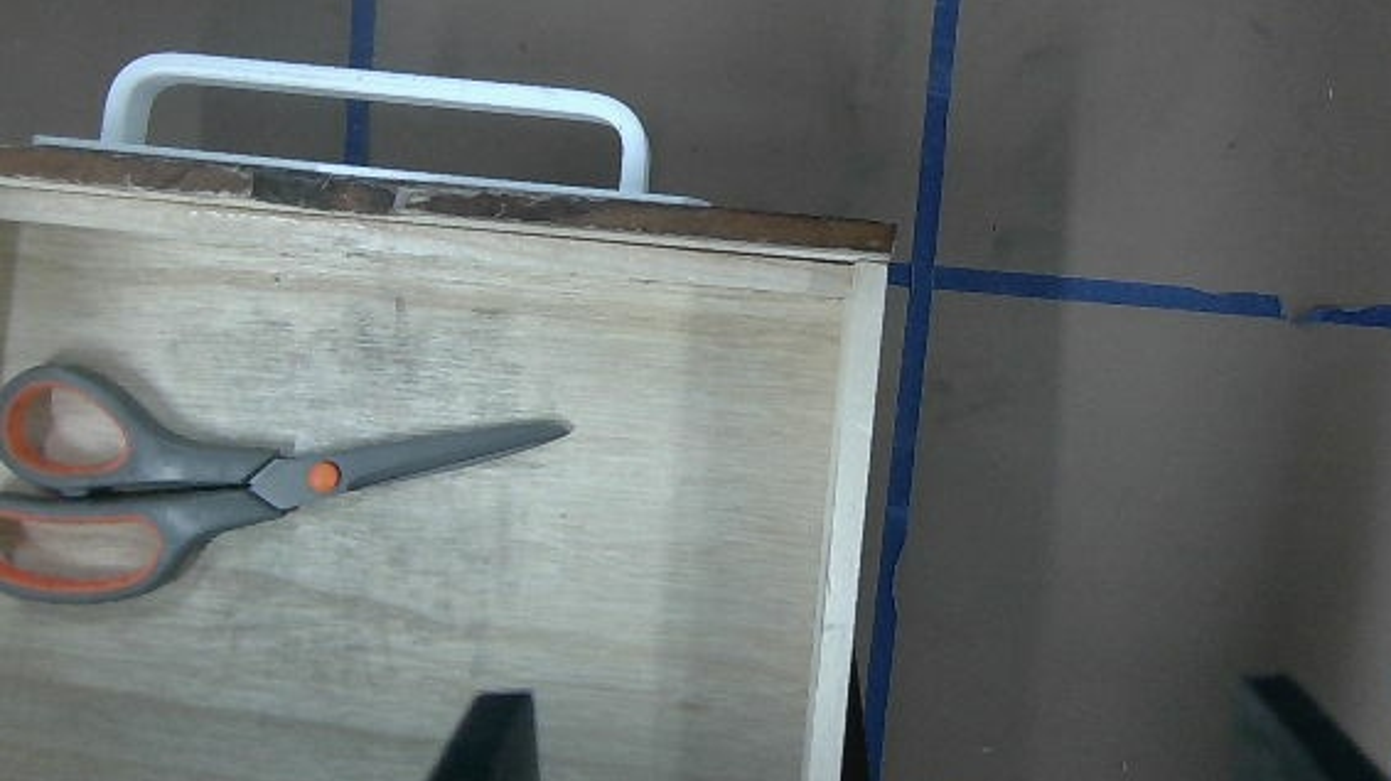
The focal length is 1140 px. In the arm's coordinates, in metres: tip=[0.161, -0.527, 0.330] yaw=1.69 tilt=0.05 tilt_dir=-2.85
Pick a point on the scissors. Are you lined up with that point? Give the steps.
Scissors: at (143, 497)
Spot straight below the gripper: (844, 463)
Offset right in the picture ≈ -0.226 m
Offset up in the picture ≈ -0.015 m
Picture right, in the arm's axes = (cos(yaw), sin(yaw)) = (cos(1.69), sin(1.69)) = (-0.119, 0.993)
Picture up, in the arm's axes = (-sin(yaw), cos(yaw)) = (-0.993, -0.119)
Move = offset right × picture right + offset up × picture up = -0.226 × (-0.119, 0.993) + (-0.015) × (-0.993, -0.119) = (0.042, -0.223) m
New position = tip + move = (0.161, -0.527) + (0.042, -0.223) = (0.203, -0.750) m
Length of the move = √(0.042² + (-0.223)²) = 0.227 m
Lined up (within 0.02 m)? 0.227 ≥ 0.02, so no
